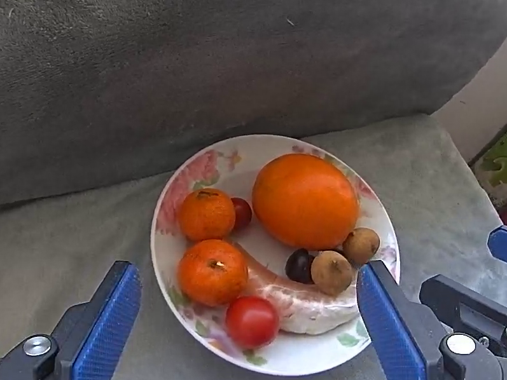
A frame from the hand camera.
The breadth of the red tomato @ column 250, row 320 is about 3.1 centimetres.
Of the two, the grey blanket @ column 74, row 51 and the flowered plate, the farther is the flowered plate.
